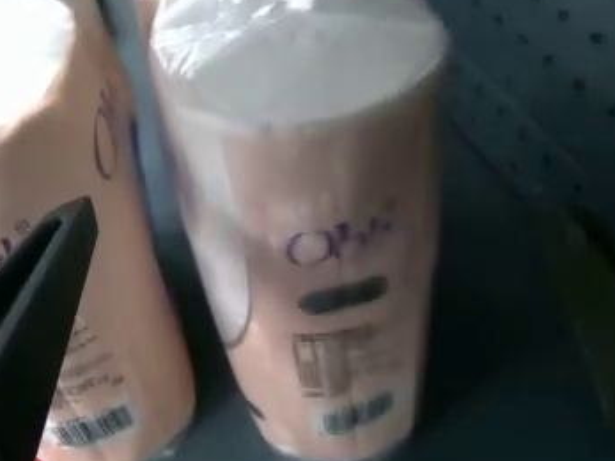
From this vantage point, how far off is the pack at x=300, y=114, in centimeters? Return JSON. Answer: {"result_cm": 14.3}
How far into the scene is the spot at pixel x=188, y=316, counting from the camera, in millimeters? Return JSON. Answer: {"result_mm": 301}
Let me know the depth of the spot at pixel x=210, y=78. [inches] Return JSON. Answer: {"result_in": 5.7}
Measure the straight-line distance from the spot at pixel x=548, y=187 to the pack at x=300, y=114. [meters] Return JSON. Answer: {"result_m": 0.234}
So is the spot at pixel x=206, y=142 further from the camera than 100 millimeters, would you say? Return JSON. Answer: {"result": true}
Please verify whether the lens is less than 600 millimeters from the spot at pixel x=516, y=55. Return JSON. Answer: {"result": true}
